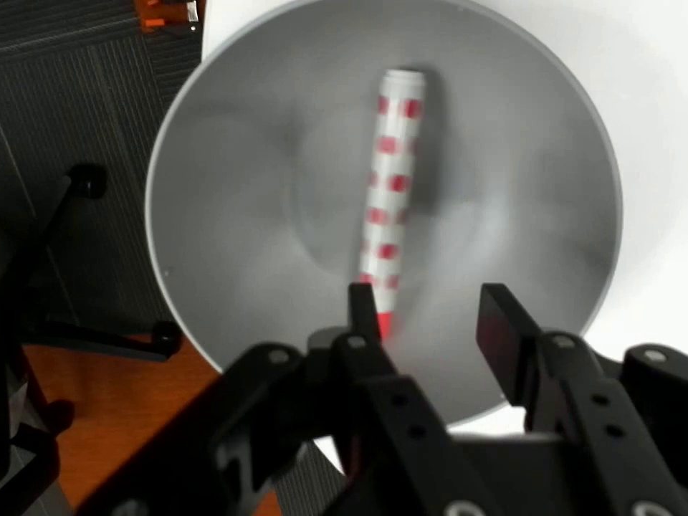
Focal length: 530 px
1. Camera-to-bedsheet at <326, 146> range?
No bedsheet in view, so I can't say.
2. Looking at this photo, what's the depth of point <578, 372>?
The depth is 11 cm.
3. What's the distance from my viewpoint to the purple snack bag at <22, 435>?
This photo doesn't show any purple snack bag.
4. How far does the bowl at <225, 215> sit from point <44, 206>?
I'd say 107 cm.
